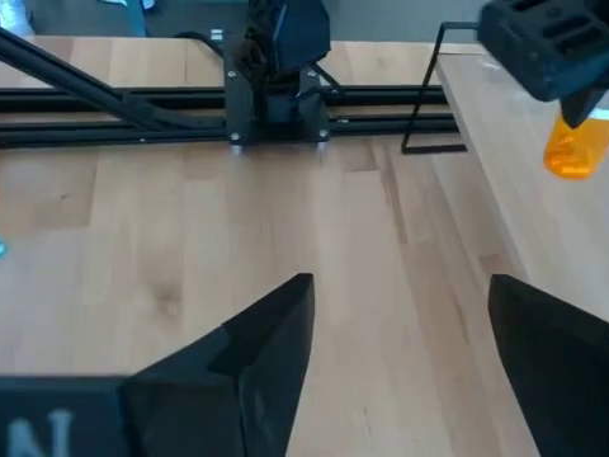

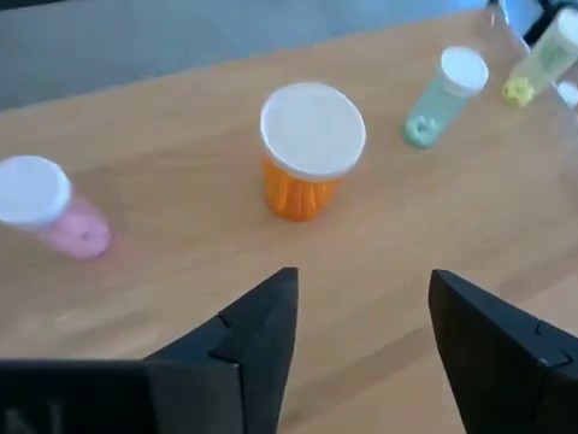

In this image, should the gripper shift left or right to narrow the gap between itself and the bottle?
left
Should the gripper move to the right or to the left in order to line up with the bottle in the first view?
right
